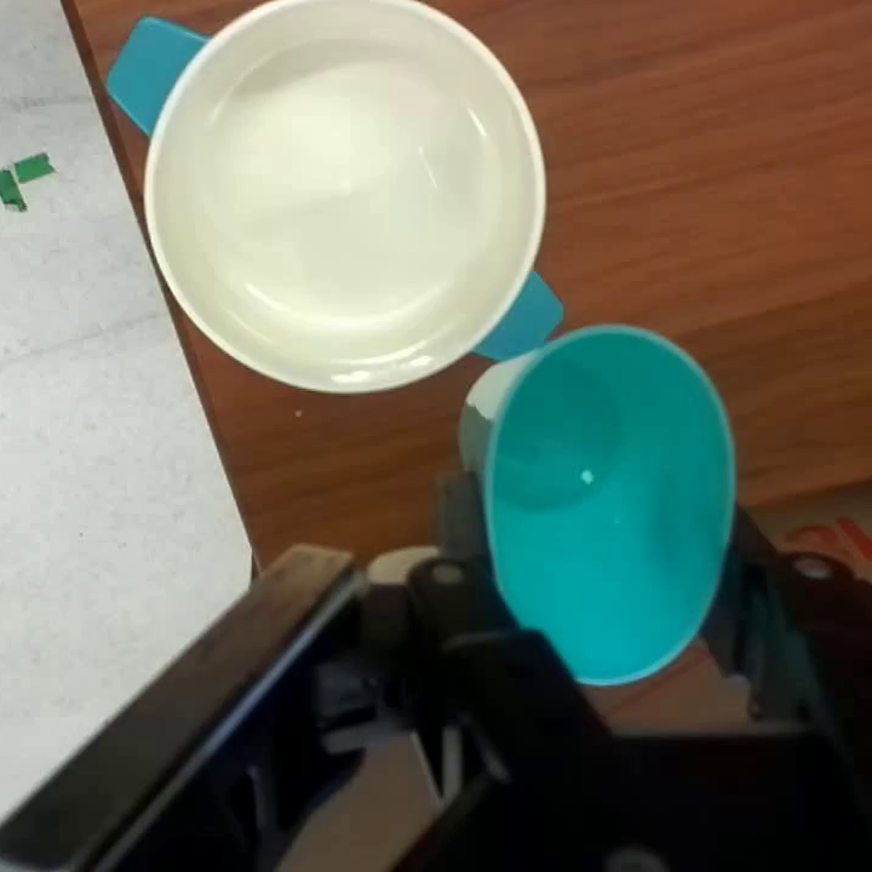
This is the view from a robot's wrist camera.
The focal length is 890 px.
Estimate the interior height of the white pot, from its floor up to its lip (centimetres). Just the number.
5.8

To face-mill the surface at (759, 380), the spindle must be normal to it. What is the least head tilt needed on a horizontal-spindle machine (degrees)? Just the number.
90

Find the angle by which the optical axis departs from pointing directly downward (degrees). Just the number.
23

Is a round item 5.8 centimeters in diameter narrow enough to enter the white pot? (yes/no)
Yes.

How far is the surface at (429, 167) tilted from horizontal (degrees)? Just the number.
9

